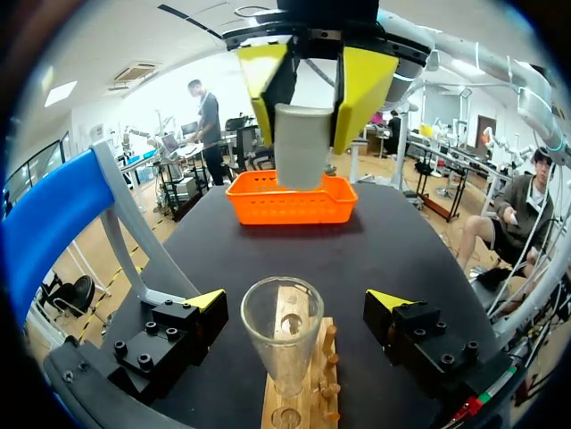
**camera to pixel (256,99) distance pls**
0.063 meters.

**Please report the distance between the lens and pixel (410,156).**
4.198 meters.

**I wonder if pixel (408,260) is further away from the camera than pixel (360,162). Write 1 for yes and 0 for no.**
0

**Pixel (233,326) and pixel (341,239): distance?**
0.272 meters.

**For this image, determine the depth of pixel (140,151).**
2.398 meters.

